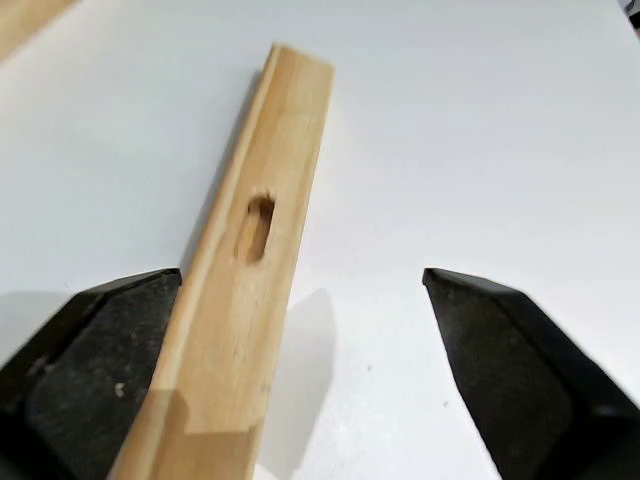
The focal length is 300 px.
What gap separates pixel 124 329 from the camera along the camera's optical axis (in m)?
0.071

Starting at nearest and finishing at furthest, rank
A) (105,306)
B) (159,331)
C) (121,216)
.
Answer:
(105,306) < (159,331) < (121,216)

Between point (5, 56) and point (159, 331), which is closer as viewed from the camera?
point (159, 331)

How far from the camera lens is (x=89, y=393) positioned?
0.060 m

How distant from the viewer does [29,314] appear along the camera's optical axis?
10.3 centimetres

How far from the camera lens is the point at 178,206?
131 mm

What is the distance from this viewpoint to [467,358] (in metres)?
0.076

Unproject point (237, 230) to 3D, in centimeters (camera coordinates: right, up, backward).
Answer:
(-2.8, 1.0, -11.1)

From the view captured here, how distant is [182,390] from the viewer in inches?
3.49

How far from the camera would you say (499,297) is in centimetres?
6.7

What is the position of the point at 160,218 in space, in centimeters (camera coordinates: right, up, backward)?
(-6.4, 1.6, -12.7)

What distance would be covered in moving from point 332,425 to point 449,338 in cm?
5.6

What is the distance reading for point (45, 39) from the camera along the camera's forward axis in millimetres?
142

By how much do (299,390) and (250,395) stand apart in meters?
0.026

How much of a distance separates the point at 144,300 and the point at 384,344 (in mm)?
92

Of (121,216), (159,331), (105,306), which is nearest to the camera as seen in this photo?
(105,306)

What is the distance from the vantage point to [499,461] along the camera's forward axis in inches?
2.52

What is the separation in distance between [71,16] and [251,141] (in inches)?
4.92

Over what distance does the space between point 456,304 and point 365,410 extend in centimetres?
6.1

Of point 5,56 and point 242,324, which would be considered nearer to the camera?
point 242,324

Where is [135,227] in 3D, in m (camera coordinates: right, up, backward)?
(-0.072, 0.012, -0.123)

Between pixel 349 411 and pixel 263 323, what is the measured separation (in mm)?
48
